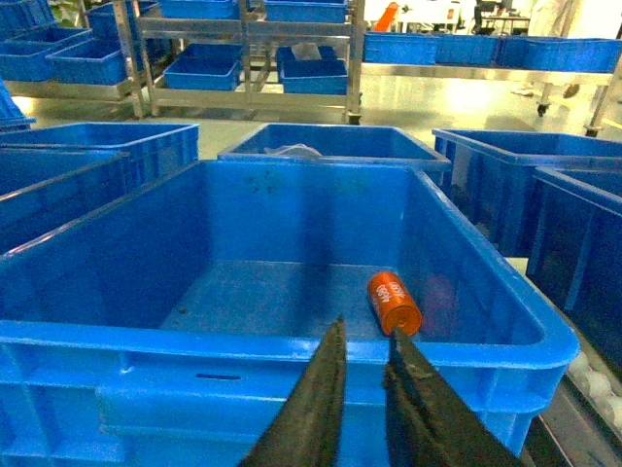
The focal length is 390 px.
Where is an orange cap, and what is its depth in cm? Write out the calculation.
Position in the image: (394, 303)
Endpoints: (374, 312), (411, 297)
Apparent size = sqrt((411 - 374)^2 + (312 - 297)^2) = 40 px
Real size ≈ 4.6 cm
Depth = focal length * real size / apparent size = 390 * 4.6 / 40 = 44.8 cm
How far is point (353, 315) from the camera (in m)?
0.488
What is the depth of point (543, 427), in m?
0.326
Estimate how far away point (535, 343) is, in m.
0.174
